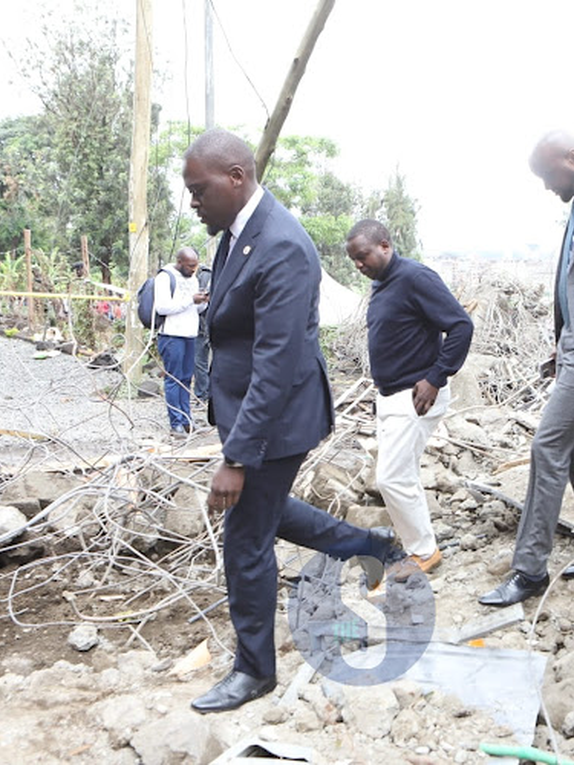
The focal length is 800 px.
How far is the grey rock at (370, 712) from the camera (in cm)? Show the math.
Opposite edges: (340, 712), (399, 712)
Real size ≈ 20.8 cm
Size in pixels = 399 - 340 = 59 px
Distance from the camera = focal length · real size / size in pixels = 800 · 20.8 / 59 = 282.0 cm
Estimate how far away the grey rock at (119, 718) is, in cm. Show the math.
Opposite edges: (102, 730), (141, 697)
Real size ≈ 17.9 cm
Size in pixels = √((141 - 102)² + (730 - 697)²) = 51 px
Distance from the camera = focal length · real size / size in pixels = 800 · 17.9 / 51 = 280.8 cm
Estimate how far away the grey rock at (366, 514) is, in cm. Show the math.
Opposite edges: (345, 518), (390, 518)
Real size ≈ 27.2 cm
Size in pixels = 390 - 345 = 45 px
Distance from the camera = focal length · real size / size in pixels = 800 · 27.2 / 45 = 483.6 cm
